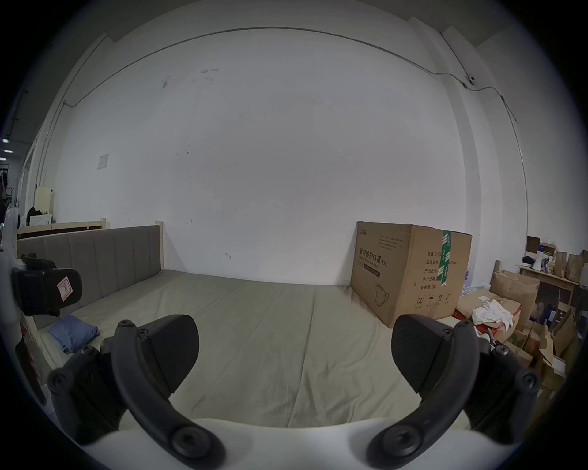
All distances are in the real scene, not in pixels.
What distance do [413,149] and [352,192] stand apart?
79.1 cm

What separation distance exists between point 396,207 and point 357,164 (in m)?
0.466

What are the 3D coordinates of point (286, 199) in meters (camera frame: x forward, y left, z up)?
(1.187, 0.053, 0.250)

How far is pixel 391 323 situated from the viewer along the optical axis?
2.224 feet

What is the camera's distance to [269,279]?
1.230m

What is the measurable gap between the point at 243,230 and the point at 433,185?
1.697 metres

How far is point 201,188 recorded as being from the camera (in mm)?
1144

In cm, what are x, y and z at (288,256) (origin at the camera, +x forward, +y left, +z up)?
(122.4, 3.9, -14.8)

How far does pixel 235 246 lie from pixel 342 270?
0.807 m

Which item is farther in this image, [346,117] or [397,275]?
[346,117]

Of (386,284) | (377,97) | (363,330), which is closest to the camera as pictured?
(363,330)

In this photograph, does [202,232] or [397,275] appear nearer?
[397,275]

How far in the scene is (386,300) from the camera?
2.480ft

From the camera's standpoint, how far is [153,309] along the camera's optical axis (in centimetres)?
59.0

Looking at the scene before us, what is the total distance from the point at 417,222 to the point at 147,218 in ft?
7.589

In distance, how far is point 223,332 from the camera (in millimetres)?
578

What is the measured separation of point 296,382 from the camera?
385 millimetres

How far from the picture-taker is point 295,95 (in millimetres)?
1112

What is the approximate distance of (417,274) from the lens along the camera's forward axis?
25.74 inches

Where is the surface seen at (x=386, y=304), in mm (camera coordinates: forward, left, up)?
(752, -463, -350)

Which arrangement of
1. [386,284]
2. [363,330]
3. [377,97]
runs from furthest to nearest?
[377,97] → [386,284] → [363,330]

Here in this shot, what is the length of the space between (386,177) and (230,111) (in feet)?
4.436

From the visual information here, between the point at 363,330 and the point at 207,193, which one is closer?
the point at 363,330
